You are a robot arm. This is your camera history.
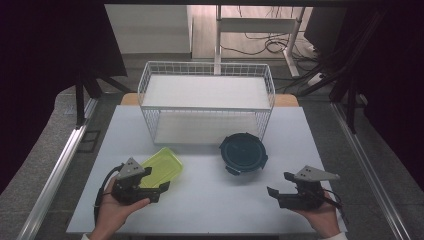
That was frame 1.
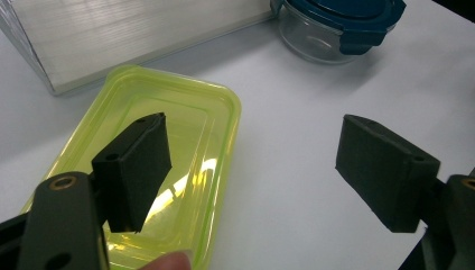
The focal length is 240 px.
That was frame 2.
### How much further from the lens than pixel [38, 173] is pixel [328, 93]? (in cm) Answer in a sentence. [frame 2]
I'd say 9.3 cm.

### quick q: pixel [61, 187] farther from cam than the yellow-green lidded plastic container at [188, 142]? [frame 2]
no

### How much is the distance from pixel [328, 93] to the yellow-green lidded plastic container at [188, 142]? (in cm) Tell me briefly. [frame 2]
About 19.1 cm, straight-line.

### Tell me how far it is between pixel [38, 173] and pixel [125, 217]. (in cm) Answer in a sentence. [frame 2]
The distance is about 17.4 cm.

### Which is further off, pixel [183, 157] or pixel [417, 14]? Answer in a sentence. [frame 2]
The farther one is pixel [417, 14].

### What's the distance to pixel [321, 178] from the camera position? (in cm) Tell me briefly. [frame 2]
Somewhere near 22.8 cm.

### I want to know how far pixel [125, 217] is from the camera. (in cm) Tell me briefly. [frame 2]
Depth: 7.7 cm.

